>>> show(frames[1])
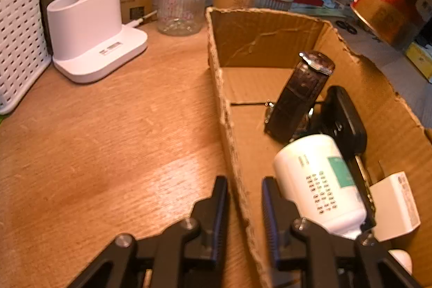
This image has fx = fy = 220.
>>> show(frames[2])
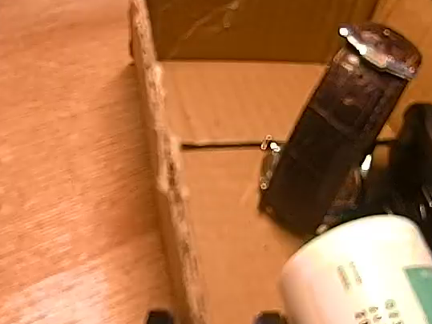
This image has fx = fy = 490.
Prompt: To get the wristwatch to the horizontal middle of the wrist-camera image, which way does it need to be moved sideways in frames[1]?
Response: left

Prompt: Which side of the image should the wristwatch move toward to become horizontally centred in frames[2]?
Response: left

